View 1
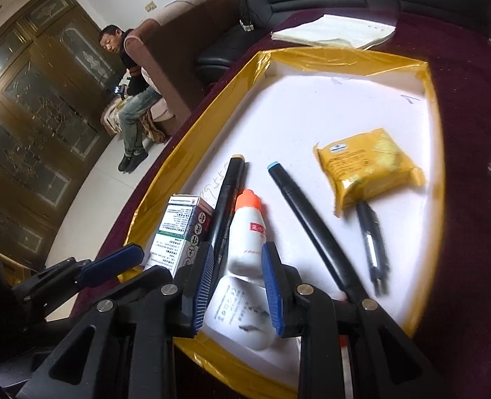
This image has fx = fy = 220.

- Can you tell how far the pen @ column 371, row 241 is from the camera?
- 12.3 centimetres
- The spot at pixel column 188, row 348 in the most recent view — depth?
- 10.5 centimetres
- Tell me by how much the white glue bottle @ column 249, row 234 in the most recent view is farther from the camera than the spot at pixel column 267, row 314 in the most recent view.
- 2.9 centimetres
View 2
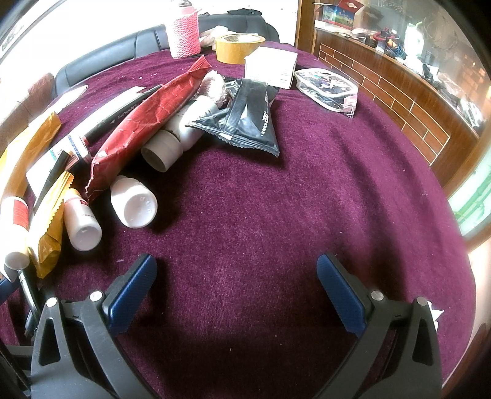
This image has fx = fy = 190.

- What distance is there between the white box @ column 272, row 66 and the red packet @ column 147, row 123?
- 20.3 centimetres
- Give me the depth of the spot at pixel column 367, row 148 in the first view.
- 13.9 centimetres
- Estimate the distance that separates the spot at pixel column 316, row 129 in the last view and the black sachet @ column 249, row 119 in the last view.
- 9.1 centimetres
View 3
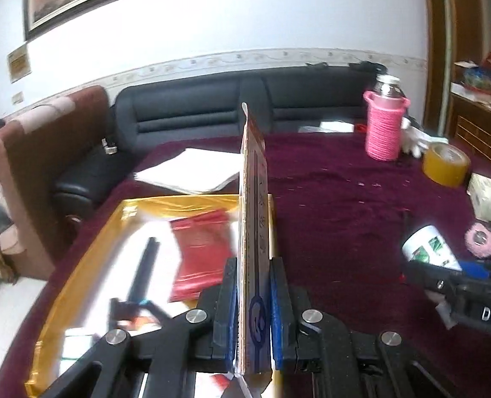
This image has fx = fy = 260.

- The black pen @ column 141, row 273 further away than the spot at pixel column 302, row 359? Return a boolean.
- true
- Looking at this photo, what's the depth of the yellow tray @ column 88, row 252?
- 27.3 centimetres
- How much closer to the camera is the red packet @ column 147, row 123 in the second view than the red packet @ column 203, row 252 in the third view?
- 15.7 centimetres
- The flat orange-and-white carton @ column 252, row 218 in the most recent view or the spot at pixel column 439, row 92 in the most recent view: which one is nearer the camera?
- the flat orange-and-white carton @ column 252, row 218 in the most recent view
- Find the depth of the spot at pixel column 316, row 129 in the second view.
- 18.0 centimetres
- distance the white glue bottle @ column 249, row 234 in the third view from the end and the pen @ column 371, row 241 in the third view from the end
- 8.3 centimetres
